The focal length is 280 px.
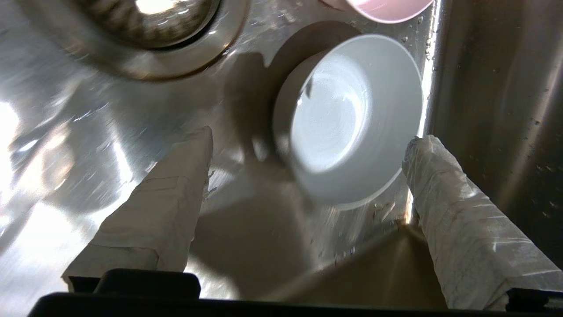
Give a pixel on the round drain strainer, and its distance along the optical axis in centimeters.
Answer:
[149,26], 16.7 centimeters

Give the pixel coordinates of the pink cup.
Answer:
(387, 6)

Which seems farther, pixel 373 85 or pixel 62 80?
pixel 373 85

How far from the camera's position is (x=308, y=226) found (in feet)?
0.85

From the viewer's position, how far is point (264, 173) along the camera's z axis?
0.748 feet

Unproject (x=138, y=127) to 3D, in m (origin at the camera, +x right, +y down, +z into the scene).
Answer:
(-0.092, -0.020, 0.180)

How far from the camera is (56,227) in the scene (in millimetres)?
170

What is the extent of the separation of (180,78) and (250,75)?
1.88 inches

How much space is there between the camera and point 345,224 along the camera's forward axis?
280mm

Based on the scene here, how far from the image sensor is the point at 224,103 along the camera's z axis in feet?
0.66

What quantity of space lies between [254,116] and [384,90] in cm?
11.1

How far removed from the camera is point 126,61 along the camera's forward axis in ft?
0.55

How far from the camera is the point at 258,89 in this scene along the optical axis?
208 millimetres

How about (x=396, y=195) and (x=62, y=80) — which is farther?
(x=396, y=195)

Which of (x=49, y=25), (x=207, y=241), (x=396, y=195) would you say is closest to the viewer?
(x=49, y=25)

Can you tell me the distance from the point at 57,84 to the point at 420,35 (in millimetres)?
286

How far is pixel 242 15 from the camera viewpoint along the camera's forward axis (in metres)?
0.19

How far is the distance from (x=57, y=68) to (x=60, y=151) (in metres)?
0.05

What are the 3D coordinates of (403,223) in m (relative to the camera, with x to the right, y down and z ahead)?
(0.140, 0.074, 0.328)

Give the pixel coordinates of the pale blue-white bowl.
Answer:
[352, 119]
